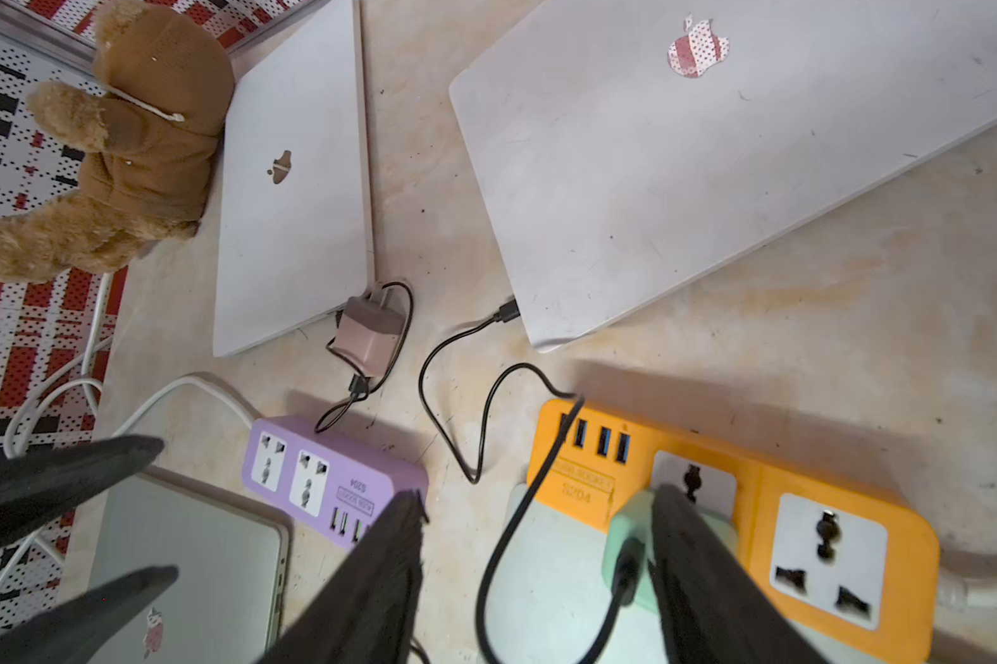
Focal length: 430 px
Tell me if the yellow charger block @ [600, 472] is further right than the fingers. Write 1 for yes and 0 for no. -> 1
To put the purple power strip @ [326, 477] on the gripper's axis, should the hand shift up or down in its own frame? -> down
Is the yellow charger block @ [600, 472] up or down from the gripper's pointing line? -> down
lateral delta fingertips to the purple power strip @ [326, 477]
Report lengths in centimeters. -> left 13.9 centimeters
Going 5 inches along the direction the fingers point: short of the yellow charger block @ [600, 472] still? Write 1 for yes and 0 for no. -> 0
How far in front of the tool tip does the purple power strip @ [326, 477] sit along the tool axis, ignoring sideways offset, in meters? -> approximately 0.139 meters
